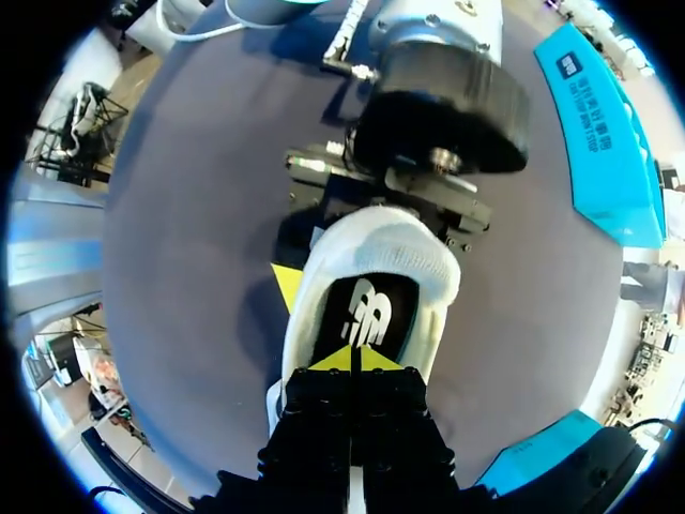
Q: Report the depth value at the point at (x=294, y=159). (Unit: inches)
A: 4.5 in
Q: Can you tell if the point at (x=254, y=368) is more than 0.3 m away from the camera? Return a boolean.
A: False
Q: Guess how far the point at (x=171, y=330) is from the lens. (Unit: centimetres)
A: 16.7 cm
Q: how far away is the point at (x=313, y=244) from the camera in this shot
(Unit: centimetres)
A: 12.4 cm
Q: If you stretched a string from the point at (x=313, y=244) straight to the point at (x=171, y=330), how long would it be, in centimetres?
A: 19.1 cm
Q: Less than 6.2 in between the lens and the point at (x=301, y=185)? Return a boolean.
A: True
